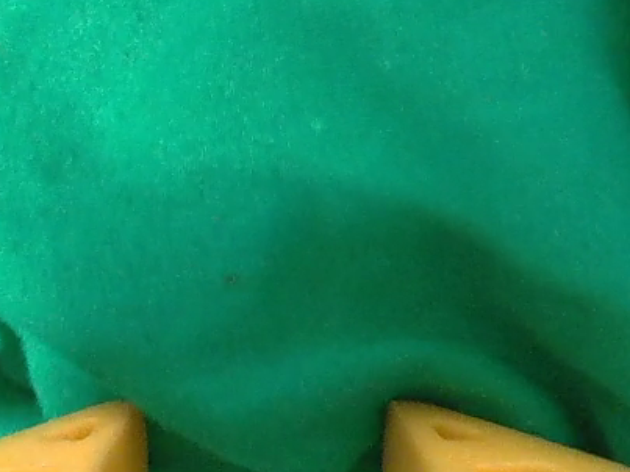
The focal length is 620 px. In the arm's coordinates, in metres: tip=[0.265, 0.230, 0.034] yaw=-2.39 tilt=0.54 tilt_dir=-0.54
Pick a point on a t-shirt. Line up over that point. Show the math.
T-shirt: pixel (277, 177)
Going straight down, the gripper lands at: (265, 431)
Gap right in the picture ~ 0.004 m
Gap up in the picture ~ 0.036 m
Picture right, in the arm's axes = (cos(yaw), sin(yaw)) = (cos(-2.39), sin(-2.39)) = (-0.731, -0.683)
Picture up, in the arm's axes = (-sin(yaw), cos(yaw)) = (0.683, -0.731)
Move = gap right * picture right + gap up * picture up = 0.004 * (-0.731, -0.683) + 0.036 * (0.683, -0.731) = (0.022, -0.029) m
Goal = tip + move = (0.265, 0.230) + (0.022, -0.029) = (0.287, 0.201) m
Length of the move = sqrt(0.022**2 + (-0.029)**2) = 0.036 m
Already lined up (within 0.02 m)? 0.036 >= 0.02, so no
